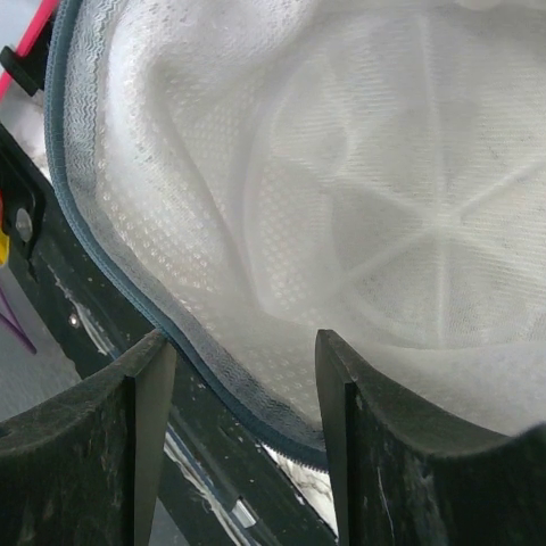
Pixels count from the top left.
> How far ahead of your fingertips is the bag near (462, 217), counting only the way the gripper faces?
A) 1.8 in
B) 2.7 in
A
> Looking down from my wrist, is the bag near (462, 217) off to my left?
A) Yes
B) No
B
